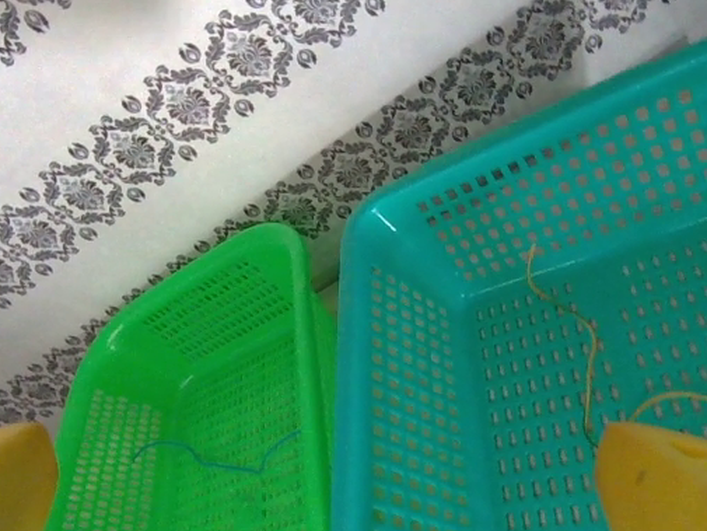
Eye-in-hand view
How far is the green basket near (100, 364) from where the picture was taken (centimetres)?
49.6 centimetres
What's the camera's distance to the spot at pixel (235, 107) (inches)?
15.9 inches
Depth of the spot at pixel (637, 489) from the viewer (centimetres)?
8.7 centimetres
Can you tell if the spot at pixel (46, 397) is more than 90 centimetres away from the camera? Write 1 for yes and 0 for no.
0
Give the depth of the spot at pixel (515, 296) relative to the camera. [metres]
0.388 metres
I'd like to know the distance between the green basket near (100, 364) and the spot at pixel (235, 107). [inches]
10.7 inches
